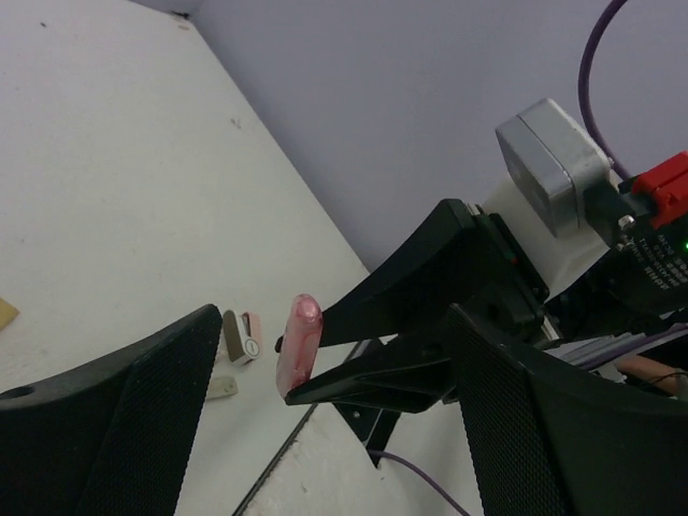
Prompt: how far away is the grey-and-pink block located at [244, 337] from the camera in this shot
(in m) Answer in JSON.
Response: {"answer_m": 0.473}

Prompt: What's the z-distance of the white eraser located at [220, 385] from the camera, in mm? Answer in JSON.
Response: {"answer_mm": 433}

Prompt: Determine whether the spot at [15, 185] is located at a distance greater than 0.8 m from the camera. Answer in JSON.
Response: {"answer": false}

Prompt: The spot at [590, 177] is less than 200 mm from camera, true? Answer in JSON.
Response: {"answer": true}

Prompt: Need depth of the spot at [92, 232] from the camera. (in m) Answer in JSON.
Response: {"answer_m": 0.422}

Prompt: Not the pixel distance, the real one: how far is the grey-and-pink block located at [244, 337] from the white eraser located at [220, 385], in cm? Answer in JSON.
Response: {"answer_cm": 6.1}

